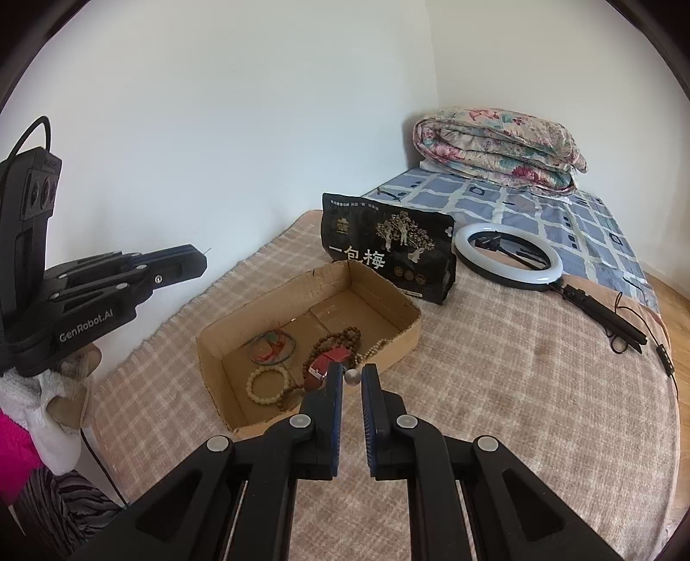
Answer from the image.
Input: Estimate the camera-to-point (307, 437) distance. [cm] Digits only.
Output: 7.4
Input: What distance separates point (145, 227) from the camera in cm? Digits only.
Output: 36.2
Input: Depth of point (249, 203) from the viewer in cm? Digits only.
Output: 54.1
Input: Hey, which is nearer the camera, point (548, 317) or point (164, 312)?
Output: point (548, 317)
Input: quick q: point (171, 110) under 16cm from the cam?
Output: nope
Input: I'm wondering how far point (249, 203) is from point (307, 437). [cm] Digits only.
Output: 57.4
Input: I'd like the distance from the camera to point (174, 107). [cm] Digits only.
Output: 30.4
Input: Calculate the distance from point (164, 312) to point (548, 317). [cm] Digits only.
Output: 71.3
